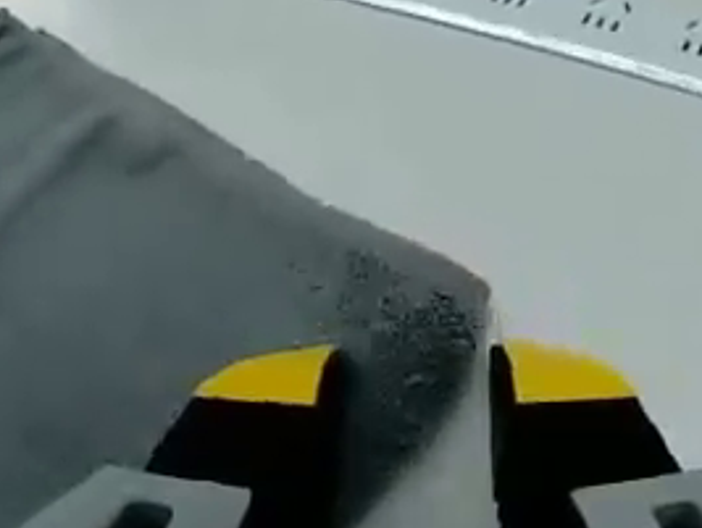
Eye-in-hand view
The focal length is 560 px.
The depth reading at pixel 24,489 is 13.6 cm.
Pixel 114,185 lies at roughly 19.7 cm from the camera.
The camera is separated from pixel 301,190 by 17.3 cm.
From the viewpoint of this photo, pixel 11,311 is 17.5 cm away.
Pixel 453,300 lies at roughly 12.6 cm from the camera.
